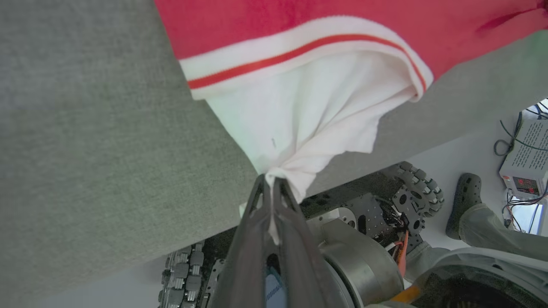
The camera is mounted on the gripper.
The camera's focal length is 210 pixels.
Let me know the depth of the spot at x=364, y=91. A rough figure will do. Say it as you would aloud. One hundred twenty-eight millimetres.
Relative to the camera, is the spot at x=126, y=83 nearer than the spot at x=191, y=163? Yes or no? Yes.
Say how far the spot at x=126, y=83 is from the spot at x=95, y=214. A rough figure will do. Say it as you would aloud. Seventy millimetres.
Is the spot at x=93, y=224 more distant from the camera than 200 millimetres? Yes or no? No.
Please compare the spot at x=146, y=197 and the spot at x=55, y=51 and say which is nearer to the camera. The spot at x=55, y=51.
